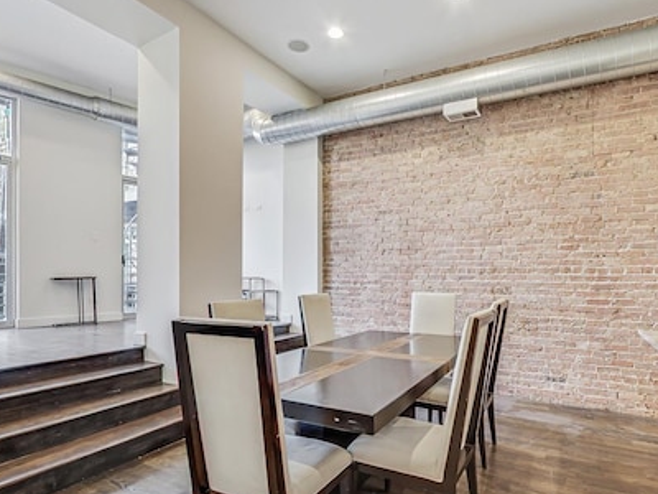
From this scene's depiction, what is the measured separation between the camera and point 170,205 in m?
3.69

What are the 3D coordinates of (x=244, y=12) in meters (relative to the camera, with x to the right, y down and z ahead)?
(-0.67, -1.91, 3.90)

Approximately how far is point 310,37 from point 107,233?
4.03m

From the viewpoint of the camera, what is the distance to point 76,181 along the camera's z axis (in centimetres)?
612

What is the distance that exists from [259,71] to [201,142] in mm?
1126

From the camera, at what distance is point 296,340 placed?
478 cm

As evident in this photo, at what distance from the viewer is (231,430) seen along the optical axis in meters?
1.52

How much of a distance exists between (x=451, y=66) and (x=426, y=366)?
11.6 feet

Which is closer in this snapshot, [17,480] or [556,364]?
[17,480]

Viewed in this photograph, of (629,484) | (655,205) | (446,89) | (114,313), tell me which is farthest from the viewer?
(114,313)

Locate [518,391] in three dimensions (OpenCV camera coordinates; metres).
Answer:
(1.90, 1.44, 4.02)

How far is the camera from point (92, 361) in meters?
3.43

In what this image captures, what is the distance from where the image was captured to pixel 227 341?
146 centimetres

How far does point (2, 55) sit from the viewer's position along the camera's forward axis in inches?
201

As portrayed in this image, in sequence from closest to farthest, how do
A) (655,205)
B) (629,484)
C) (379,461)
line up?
(379,461), (629,484), (655,205)

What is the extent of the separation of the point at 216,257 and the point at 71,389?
4.73 feet

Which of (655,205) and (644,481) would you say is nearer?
(644,481)

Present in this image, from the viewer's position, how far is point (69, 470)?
2521 mm

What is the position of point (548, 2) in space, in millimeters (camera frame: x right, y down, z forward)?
(1766, -1923, 3507)

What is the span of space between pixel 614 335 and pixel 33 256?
651 centimetres

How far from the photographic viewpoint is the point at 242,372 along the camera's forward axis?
4.75ft

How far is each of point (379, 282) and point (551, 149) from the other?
2.24 metres

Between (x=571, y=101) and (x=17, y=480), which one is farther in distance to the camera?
(x=571, y=101)
